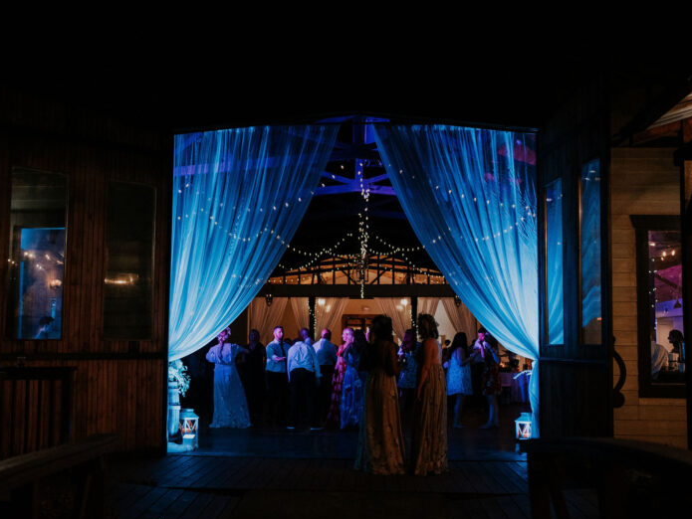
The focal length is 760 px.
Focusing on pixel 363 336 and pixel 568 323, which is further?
pixel 363 336

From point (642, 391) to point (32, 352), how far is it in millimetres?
6570

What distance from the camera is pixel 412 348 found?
38.4 feet

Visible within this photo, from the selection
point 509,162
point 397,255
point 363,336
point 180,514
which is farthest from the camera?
point 397,255

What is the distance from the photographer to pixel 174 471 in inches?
290

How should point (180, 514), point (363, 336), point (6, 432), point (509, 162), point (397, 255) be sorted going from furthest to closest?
point (397, 255), point (363, 336), point (509, 162), point (6, 432), point (180, 514)

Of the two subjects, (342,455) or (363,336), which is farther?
(363,336)

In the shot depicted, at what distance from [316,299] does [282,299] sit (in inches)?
41.7

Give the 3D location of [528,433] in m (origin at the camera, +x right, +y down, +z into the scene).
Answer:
(2.13, 2.04, 8.96)

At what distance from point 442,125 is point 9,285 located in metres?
5.05

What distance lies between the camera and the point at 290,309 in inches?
941

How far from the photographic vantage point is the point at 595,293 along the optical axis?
7276 mm

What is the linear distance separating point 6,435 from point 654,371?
22.6 feet

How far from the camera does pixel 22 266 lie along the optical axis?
787 cm

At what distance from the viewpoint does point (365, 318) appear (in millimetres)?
24681

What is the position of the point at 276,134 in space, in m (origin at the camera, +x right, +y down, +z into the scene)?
(-0.82, -1.47, 9.00)

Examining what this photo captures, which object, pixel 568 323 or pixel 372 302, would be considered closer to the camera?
pixel 568 323

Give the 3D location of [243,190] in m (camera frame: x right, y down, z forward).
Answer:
(-1.19, -0.80, 8.84)

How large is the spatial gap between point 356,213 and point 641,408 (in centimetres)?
779

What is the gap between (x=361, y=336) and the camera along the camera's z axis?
38.6 ft

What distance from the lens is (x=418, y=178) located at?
881 cm

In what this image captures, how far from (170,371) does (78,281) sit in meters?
1.74

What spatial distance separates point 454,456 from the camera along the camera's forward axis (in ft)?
28.2
